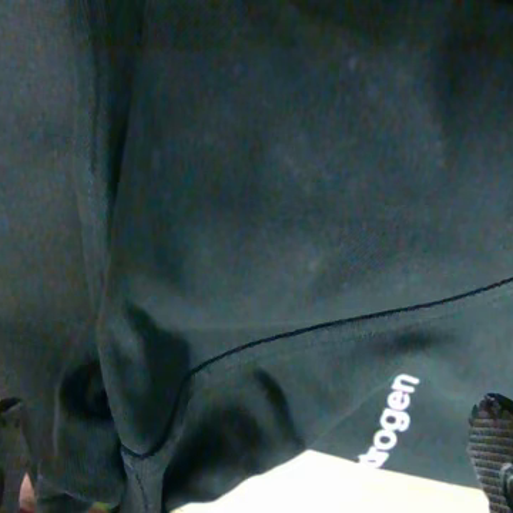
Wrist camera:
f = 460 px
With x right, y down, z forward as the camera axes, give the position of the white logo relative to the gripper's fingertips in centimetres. 5.8, 3.0, 8.7
